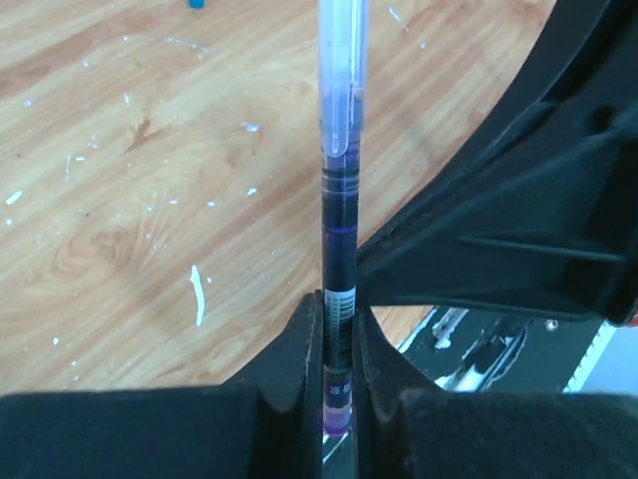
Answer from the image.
Pixel (x=594, y=187) or pixel (x=137, y=112): which one is nearer the camera?
A: pixel (x=137, y=112) B: pixel (x=594, y=187)
Answer:
B
How far into the scene is pixel (x=83, y=34), counting from the camera?
A: 145 millimeters B: 276 millimeters
Answer:
B
distance camera pixel (x=332, y=166)
A: 60 millimeters B: 110 millimeters
Answer:
B
Which of pixel (x=223, y=358) or pixel (x=292, y=92) is the shorter distance from the camera?
A: pixel (x=223, y=358) B: pixel (x=292, y=92)
Answer:
A
distance from camera to pixel (x=394, y=444)?
Answer:
31 millimeters.
Measure pixel (x=137, y=112) to pixel (x=394, y=444), straight line.
A: 284 millimeters B: 574 millimeters
Answer:
A
